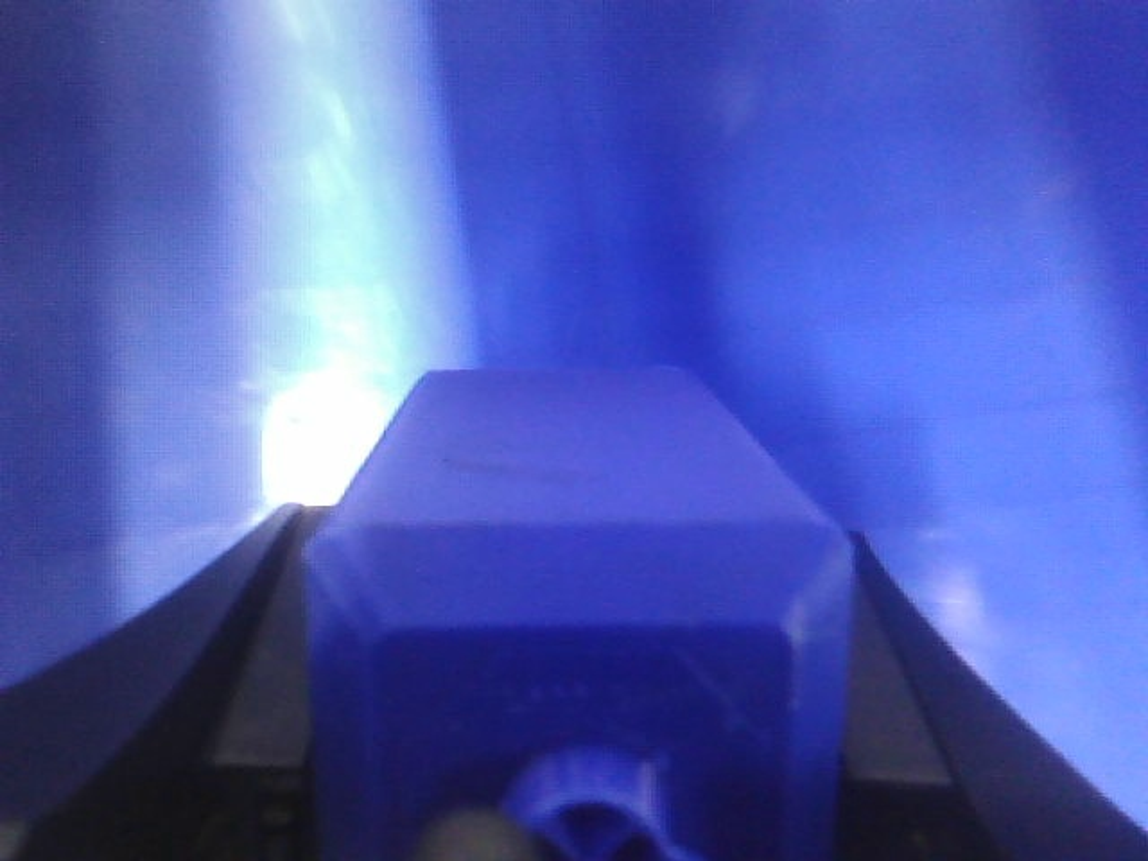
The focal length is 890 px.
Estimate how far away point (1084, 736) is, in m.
0.231
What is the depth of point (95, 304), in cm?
23.1
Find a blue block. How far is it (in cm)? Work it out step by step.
Location: (580, 600)
Opposite edges: (309, 615), (847, 615)
Span in the image = 847 − 309 = 538 px
Real span ≈ 4.3 cm
Depth = focal length × real span / span in the image = 890 × 4.3 / 538 = 7.1 cm
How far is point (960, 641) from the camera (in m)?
0.233
